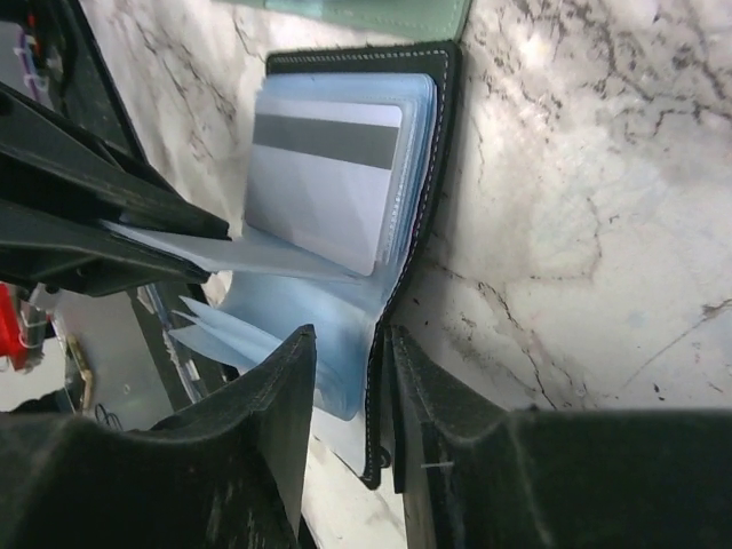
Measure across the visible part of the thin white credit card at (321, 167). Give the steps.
True span ~ 5.4 cm
Opposite edges: (313, 252), (329, 102)
Apparent span = sqrt((329 - 313)**2 + (252 - 102)**2) = 151 px
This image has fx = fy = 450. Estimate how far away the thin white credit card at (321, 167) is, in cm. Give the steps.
Depth = focal length * true span / apparent span = 450 * 5.4 / 151 = 16.1 cm
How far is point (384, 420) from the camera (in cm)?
17.0
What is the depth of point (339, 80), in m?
0.15
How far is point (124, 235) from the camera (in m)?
0.15
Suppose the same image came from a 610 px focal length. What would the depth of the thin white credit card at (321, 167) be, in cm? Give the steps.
Depth = focal length * true span / apparent span = 610 * 5.4 / 151 = 21.8 cm
